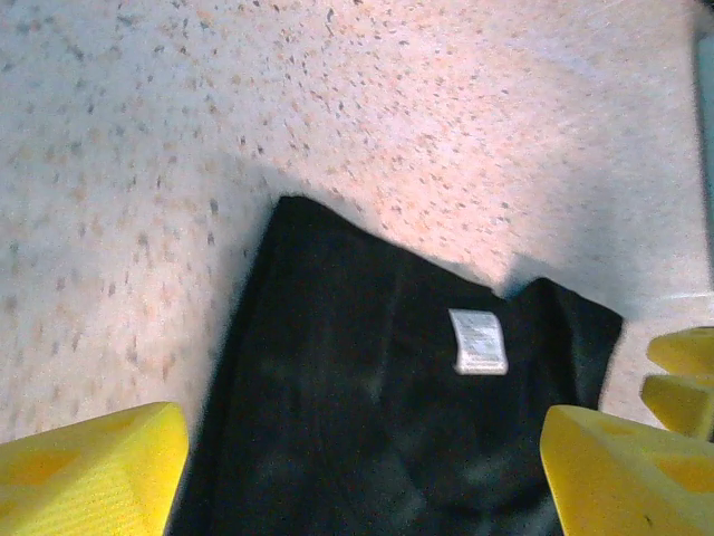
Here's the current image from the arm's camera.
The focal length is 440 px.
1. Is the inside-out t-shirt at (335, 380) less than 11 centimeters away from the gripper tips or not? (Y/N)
Y.
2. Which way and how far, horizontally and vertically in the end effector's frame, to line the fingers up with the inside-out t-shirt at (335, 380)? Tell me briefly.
It's 1.0 centimeters left and 3.5 centimeters down.
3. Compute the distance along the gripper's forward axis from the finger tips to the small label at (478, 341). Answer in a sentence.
The along-axis distance from the fingertips to the small label at (478, 341) works out to 9.3 centimeters.
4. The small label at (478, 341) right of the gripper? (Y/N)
Y.
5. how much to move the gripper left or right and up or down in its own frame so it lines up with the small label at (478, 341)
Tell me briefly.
You'd move 5.2 centimeters right and 4.6 centimeters down.
